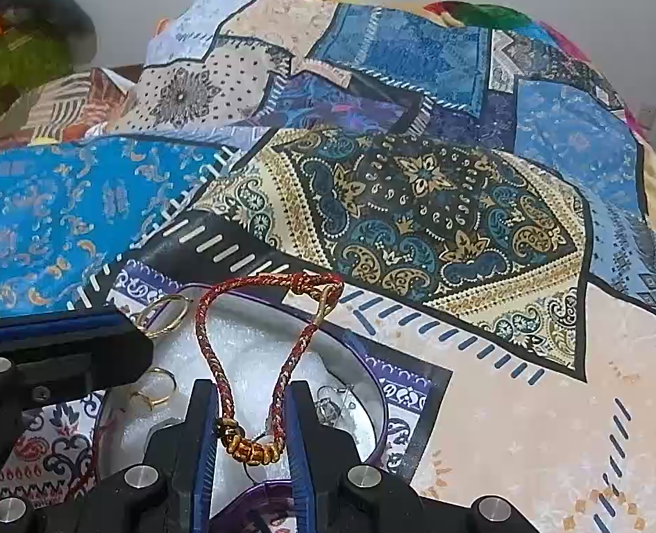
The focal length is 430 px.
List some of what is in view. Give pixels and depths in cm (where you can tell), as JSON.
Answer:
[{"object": "red braided bracelet", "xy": [268, 316]}, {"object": "white tray", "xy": [368, 386], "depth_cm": 14.2}]

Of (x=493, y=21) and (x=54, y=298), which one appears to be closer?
(x=54, y=298)

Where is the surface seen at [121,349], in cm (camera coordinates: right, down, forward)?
(-5.6, 2.3, 10.5)

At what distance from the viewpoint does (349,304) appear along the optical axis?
19.9cm

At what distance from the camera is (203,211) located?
0.708 feet

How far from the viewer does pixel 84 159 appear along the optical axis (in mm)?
282

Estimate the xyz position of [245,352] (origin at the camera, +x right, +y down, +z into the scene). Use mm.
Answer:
(-32, 34, 162)

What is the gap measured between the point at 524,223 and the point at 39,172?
13.88 inches

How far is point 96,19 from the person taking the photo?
1.286 m

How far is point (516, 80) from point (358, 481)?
62.6cm

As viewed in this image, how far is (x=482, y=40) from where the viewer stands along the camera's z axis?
1.863ft

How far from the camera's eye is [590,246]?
9.56 inches

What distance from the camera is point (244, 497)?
0.110 m

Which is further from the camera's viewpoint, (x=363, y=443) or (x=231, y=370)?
(x=231, y=370)

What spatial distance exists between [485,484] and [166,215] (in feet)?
0.702

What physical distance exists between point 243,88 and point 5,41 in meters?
1.232

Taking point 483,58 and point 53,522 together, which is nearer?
point 53,522

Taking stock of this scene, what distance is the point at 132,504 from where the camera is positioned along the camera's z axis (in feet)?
0.202
